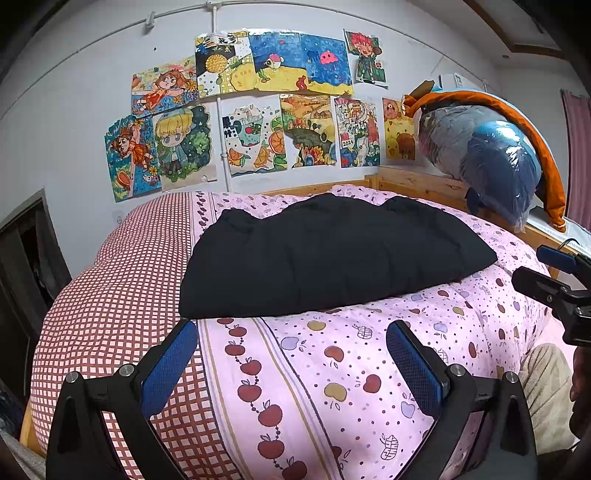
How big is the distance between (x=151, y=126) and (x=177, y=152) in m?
0.184

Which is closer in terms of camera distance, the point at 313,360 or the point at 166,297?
the point at 313,360

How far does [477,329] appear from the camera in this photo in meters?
0.206

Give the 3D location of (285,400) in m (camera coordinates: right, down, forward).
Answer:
(-0.005, 0.111, 0.152)

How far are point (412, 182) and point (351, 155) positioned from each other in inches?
14.03

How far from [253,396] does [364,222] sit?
0.905ft

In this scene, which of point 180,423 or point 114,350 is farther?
point 114,350

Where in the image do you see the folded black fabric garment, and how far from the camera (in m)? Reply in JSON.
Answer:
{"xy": [325, 258], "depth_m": 0.268}

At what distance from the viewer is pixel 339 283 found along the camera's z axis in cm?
26.3

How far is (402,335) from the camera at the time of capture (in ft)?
0.298

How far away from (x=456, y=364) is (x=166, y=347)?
0.117 m

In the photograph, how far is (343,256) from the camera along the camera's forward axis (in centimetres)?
27.1

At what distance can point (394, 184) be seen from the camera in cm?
97.8

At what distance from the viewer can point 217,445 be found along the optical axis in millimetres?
117

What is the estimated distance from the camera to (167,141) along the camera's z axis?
0.776 metres

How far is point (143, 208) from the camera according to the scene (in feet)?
1.655

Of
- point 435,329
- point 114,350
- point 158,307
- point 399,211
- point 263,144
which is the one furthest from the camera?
point 263,144

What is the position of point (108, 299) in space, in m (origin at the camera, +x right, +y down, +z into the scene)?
(-0.248, 0.057, 0.230)
